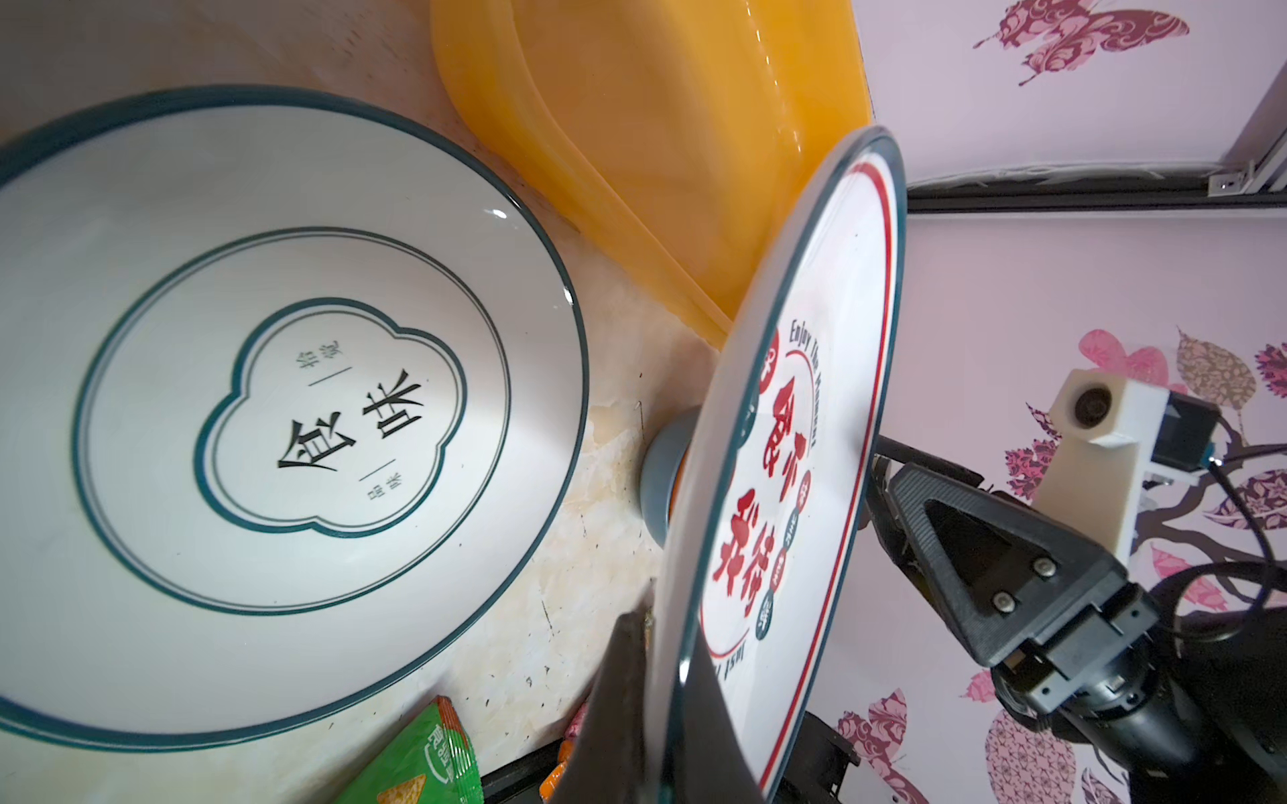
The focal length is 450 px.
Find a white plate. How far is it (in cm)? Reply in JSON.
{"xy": [292, 361], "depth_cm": 15.3}
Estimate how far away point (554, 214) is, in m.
0.245
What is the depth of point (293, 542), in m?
0.163
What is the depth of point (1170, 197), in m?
0.638
